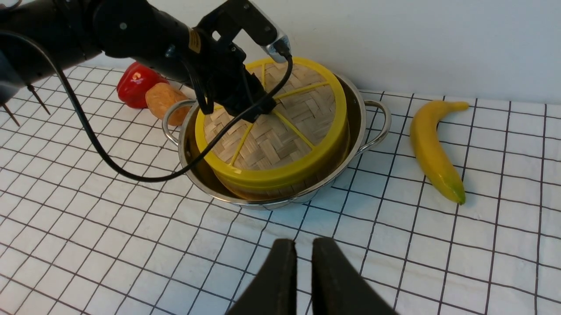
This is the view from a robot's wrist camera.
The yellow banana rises 0.032 m from the table.
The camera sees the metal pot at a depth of 0.575 m.
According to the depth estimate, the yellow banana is 0.547 m from the camera.
